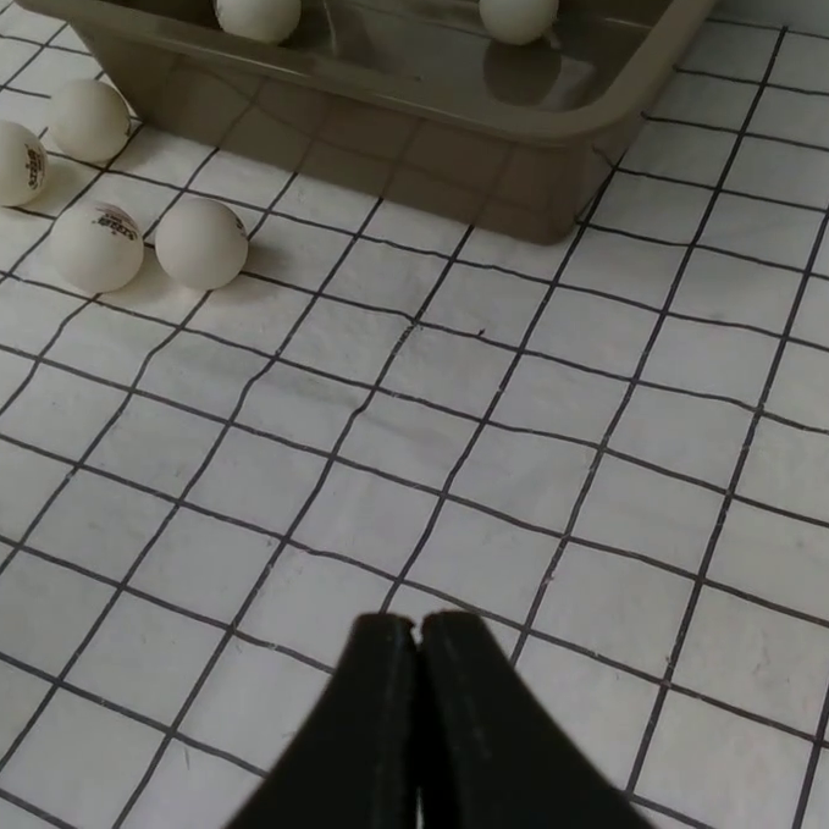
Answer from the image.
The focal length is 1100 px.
Query: If only the left half of the picture were kept, would the ball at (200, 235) be cropped out?
Result: no
Query: Which side should I shove the ball from, left or right, so it slides out of the frame across the closer side edge?
Result: right
